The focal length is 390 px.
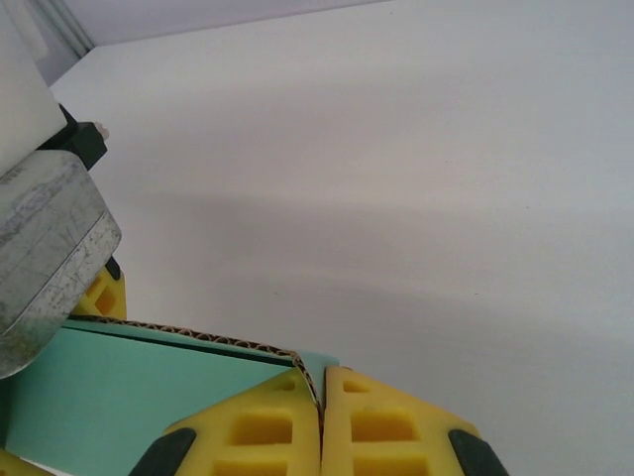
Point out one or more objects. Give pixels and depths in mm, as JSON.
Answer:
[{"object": "paper box", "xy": [129, 387], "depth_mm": 106}]

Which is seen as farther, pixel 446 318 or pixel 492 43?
pixel 492 43

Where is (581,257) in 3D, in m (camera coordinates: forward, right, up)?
(0.208, 0.142, -0.011)

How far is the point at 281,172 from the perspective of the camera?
1.048 ft

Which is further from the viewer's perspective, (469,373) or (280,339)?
(280,339)

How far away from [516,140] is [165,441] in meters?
0.284

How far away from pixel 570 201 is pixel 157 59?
549 mm

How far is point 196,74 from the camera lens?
1.570 ft

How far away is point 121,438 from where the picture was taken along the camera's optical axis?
0.107 meters

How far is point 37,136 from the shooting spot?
0.080 m

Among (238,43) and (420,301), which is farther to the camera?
(238,43)

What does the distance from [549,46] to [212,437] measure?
0.388 meters

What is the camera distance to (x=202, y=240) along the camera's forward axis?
29.6cm

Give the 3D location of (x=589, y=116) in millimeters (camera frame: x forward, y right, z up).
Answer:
(265, 188, 84)

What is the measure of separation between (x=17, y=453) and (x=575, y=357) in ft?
0.724

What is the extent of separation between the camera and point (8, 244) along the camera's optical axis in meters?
0.073

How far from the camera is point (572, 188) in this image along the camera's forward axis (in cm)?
23.5

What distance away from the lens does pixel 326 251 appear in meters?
0.257
